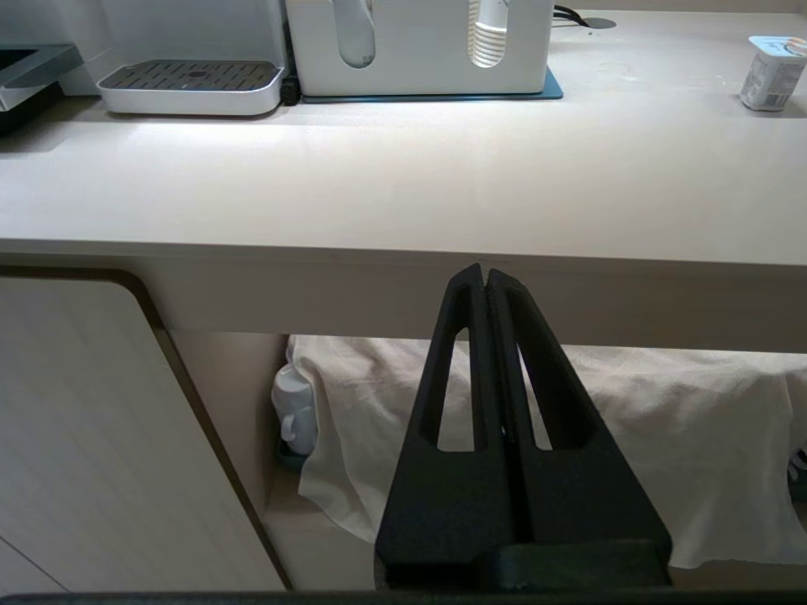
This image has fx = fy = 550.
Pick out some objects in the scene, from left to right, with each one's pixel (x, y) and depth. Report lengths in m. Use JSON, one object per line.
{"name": "white drip tray", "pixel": [167, 86], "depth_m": 0.573}
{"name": "dark green tray", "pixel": [293, 461], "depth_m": 0.783}
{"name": "white plastic holder", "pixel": [421, 46], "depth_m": 0.580}

